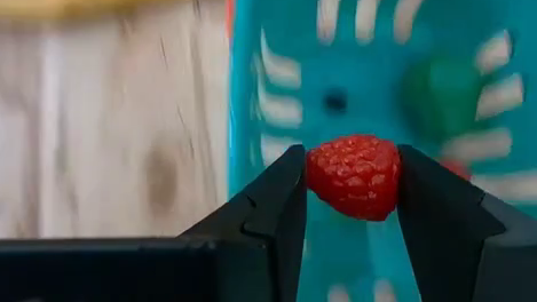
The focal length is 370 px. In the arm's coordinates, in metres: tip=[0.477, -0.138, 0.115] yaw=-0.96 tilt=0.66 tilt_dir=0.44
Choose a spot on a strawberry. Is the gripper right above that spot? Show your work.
Strawberry: pixel (353, 175)
Spot straight below the gripper: (357, 165)
Gap right in the image ≈ -0.003 m
Gap up in the image ≈ -0.005 m
Image right, in the arm's axes = (cos(yaw), sin(yaw)) = (cos(-0.96), sin(-0.96)) = (0.574, -0.819)
Image up, in the arm's axes = (-sin(yaw), cos(yaw)) = (0.819, 0.574)
Move = gap right × image right + gap up × image up = -0.003 × (0.574, -0.819) + (-0.005) × (0.819, 0.574) = (-0.006, 0.000) m
New position = tip + move = (0.477, -0.138) + (-0.006, 0.000) = (0.471, -0.138) m
Distance to move = √((-0.006)² + 0.000²) = 0.006 m
Lined up (within 0.02 m)? 0.006 < 0.02, so yes
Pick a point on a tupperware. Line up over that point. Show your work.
Tupperware: pixel (436, 63)
Spot straight below the gripper: (357, 165)
Gap right in the image ≈ 0.070 m
Gap up in the image ≈ 0.072 m
Image right, in the arm's axes = (cos(yaw), sin(yaw)) = (cos(-0.96), sin(-0.96)) = (0.574, -0.819)
Image up, in the arm's axes = (-sin(yaw), cos(yaw)) = (0.819, 0.574)
Move = gap right × image right + gap up × image up = 0.070 × (0.574, -0.819) + 0.072 × (0.819, 0.574) = (0.099, -0.016) m
New position = tip + move = (0.477, -0.138) + (0.099, -0.016) = (0.576, -0.154) m
Distance to move = √(0.099² + (-0.016)²) = 0.100 m
Lined up before moving (within 0.02 m)? 0.100 ≥ 0.02, so no
